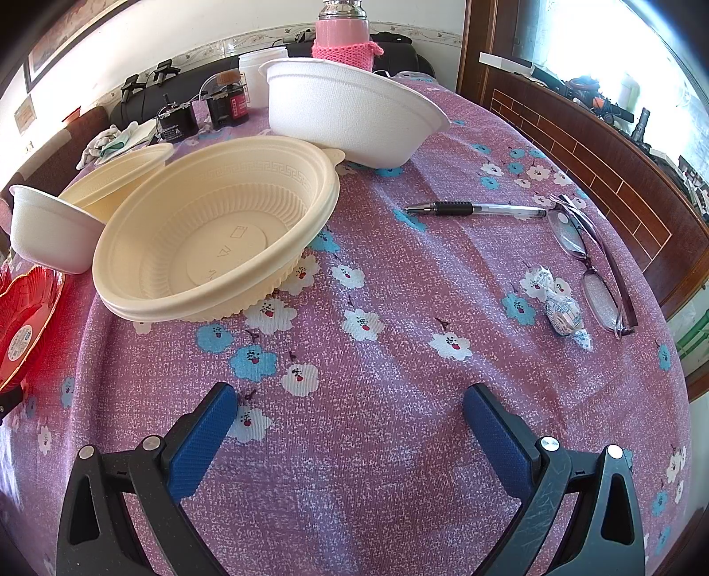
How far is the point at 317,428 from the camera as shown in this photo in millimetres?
106

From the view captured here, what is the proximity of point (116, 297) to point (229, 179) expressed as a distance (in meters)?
0.118

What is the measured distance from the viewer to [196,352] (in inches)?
4.92

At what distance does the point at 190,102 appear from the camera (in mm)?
279

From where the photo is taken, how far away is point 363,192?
0.631 ft

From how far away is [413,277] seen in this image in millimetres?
149

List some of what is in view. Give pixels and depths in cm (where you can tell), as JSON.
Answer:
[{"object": "large white foam bowl", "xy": [350, 111], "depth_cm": 13.3}, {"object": "pen", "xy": [477, 208], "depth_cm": 18.1}, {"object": "small white foam bowl", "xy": [49, 231]}, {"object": "wrapped sweet", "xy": [563, 313], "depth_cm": 11.7}, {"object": "bare flowered tablecloth", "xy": [399, 377], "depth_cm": 11.8}]

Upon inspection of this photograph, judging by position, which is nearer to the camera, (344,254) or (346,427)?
(346,427)

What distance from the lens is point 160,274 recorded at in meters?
0.145

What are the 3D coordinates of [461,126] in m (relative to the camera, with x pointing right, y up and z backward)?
(0.149, 0.240, -0.283)

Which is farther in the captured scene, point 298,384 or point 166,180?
point 166,180

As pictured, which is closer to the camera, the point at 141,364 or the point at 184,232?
the point at 141,364

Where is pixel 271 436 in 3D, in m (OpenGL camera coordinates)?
(-0.033, -0.055, -0.103)

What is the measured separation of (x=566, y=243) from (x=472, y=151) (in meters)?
0.148

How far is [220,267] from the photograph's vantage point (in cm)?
15.4

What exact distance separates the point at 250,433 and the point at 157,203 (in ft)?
0.515

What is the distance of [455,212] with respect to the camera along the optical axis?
0.586 feet

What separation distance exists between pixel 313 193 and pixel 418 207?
0.079 metres
